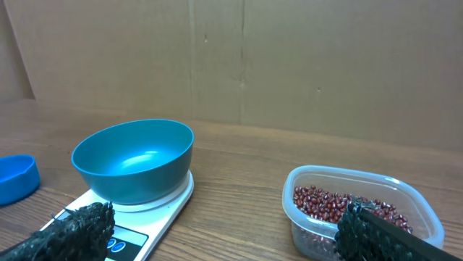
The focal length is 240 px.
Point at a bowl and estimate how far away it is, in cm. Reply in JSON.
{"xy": [132, 159], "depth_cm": 40.7}
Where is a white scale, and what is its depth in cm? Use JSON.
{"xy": [143, 220], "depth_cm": 31.2}
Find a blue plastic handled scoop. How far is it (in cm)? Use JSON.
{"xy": [19, 178], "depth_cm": 36.8}
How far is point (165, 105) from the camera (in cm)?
71.7
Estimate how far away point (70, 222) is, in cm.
7.2
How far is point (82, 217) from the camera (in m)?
0.076
